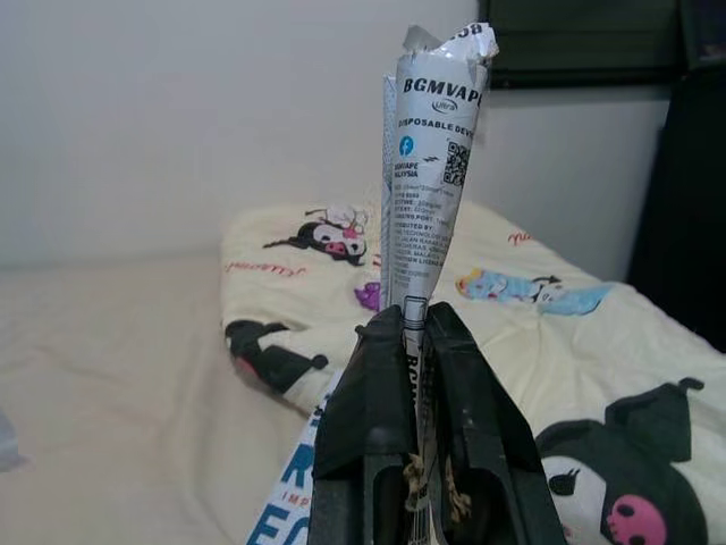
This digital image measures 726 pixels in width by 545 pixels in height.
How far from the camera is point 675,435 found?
364mm

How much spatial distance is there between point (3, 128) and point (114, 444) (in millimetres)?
679

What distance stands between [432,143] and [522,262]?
794 mm

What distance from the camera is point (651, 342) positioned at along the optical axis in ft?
1.515

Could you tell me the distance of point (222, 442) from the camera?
497mm

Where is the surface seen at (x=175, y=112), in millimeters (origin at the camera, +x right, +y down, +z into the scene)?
(-363, -295, 883)

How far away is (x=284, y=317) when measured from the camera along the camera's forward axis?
624 millimetres

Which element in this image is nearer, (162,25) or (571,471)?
(571,471)

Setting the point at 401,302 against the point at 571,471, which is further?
the point at 571,471

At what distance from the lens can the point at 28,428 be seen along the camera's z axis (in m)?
0.516

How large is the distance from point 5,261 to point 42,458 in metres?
0.609

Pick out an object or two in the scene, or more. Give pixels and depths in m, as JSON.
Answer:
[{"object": "slim wrapper", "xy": [429, 148], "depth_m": 0.093}]

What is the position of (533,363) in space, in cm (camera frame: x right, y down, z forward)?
(17.8, 10.2, 47.9)

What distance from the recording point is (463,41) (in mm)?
91

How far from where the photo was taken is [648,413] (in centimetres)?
38.4

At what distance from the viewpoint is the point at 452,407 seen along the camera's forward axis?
6.8cm

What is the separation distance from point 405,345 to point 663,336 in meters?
0.481

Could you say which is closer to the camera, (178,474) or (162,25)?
(178,474)
